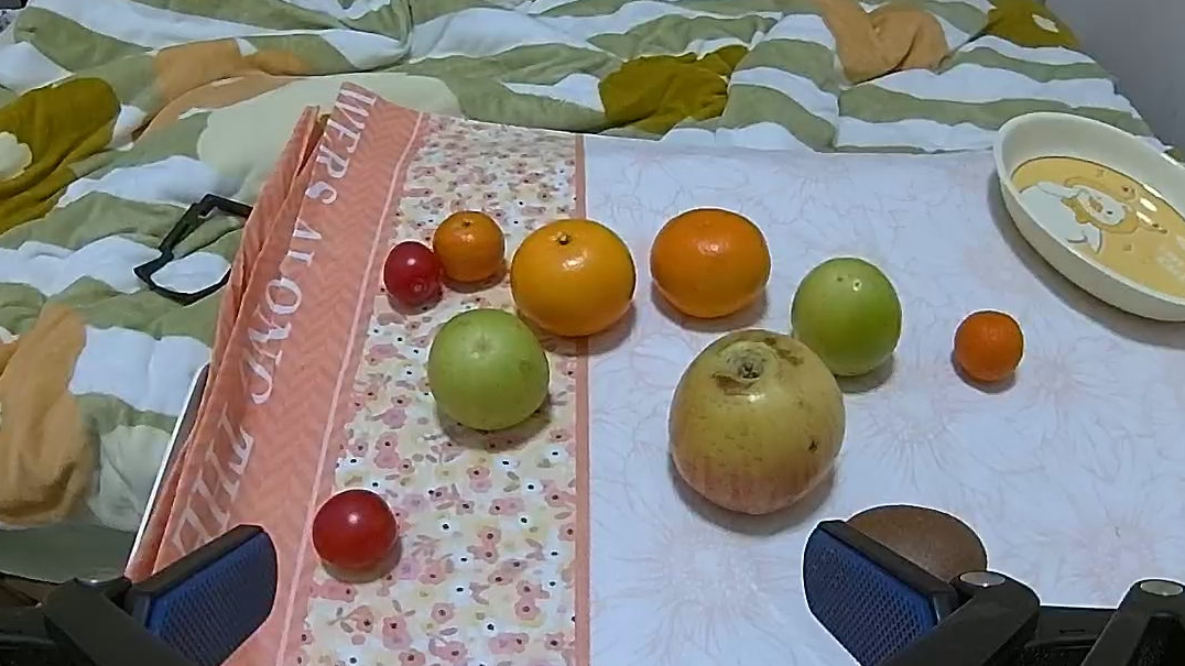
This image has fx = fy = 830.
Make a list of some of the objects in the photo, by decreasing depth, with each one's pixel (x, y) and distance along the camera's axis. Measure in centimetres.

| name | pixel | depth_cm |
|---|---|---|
| black eyeglasses | [189, 221] | 78.1 |
| orange fruit | [468, 246] | 41.2 |
| red cherry tomato | [412, 271] | 40.4 |
| orange fruit | [706, 263] | 38.4 |
| orange fruit | [574, 277] | 37.5 |
| orange fruit | [989, 345] | 35.6 |
| green apple | [846, 309] | 35.1 |
| green apple | [488, 371] | 33.6 |
| red cherry tomato | [355, 530] | 30.3 |
| green apple | [757, 418] | 29.4 |
| brown kiwi | [941, 543] | 27.1 |

